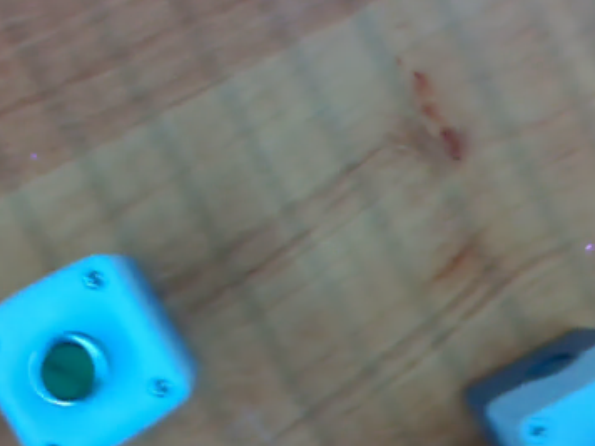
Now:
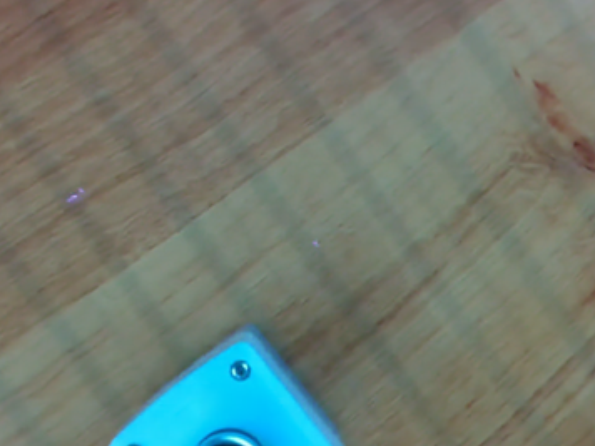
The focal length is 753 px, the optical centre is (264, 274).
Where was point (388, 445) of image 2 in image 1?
[243, 385]
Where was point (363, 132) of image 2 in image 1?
[256, 94]
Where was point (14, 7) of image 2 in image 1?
out of view
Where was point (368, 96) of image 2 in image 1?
[265, 61]
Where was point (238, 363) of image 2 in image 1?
[93, 273]
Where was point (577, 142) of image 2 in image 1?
[445, 132]
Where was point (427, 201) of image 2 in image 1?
[306, 165]
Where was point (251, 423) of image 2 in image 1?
[99, 330]
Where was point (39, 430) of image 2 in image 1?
out of view
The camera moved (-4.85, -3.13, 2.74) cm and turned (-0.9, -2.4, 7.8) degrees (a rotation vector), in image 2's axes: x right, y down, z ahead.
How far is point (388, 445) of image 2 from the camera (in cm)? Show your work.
Same point in image 1: (243, 385)
Lens distortion: small
With the camera's turn undone = (243, 385) rotated by (0.9, 2.4, -7.8) degrees = (289, 373)
Disparity in x = 289 - 388 = -99 px
Pixels from centre = 289 - 264 = 25 px
Depth = (focal length * move right - pixels from centre * move ahead) / disparity = (753 * (-4.85) - 25 * 2.74) / (-99) = (-3652.05 - 68.5) / (-99) = -3720.55 / (-99) = 37.6 cm
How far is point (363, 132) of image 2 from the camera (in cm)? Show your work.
Same point in image 1: (256, 94)
Lens distortion: small
With the camera's turn undone = (256, 94) rotated by (0.9, 2.4, -7.8) degrees = (262, 82)
Disparity in x = 262 - 363 = -101 px
Pixels from centre = 262 - 264 = -2 px
Depth = (focal length * move right - pixels from centre * move ahead) / disparity = (753 * (-4.85) - (-2) * 2.74) / (-101) = (-3652.05 - (-5.48)) / (-101) = -3646.57 / (-101) = 36.1 cm
